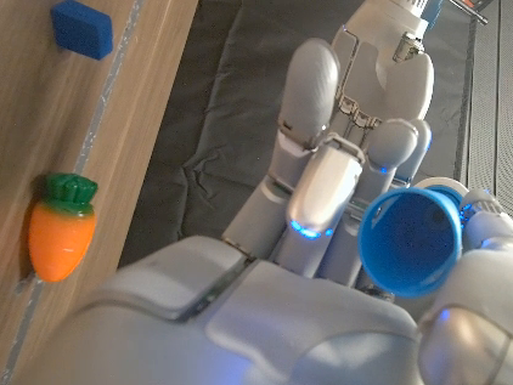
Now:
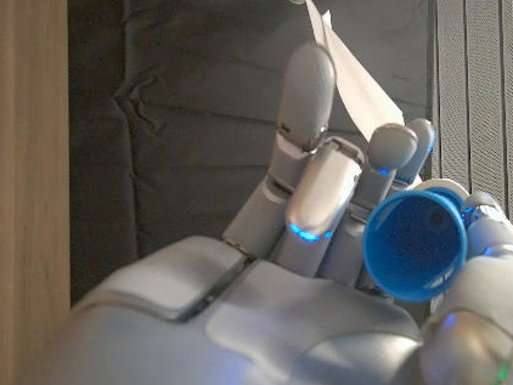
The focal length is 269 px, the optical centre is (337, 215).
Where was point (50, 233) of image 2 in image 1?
[101, 277]
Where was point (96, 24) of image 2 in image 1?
[185, 112]
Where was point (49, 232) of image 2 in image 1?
[100, 276]
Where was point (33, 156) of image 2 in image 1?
[110, 213]
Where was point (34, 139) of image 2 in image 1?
[115, 199]
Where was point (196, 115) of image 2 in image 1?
[244, 189]
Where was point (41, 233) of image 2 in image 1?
[95, 277]
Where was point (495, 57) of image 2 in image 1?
out of view
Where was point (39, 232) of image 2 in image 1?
[93, 276]
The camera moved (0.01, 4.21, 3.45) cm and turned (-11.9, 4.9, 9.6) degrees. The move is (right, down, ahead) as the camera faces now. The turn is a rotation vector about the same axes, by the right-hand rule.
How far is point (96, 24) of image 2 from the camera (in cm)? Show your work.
Same point in image 1: (185, 112)
Lens distortion: small, but non-square pixels can throw off triangulation
Estimated depth ~ 42.1 cm
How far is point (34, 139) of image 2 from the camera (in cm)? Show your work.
Same point in image 1: (115, 199)
Lens distortion: small, but non-square pixels can throw off triangulation
Estimated depth ~ 31.6 cm
